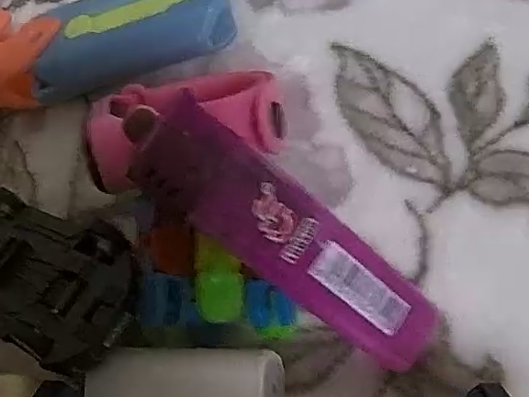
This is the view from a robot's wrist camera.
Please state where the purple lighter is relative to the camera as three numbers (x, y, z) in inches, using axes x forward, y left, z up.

(4.1, 0.5, 0.5)

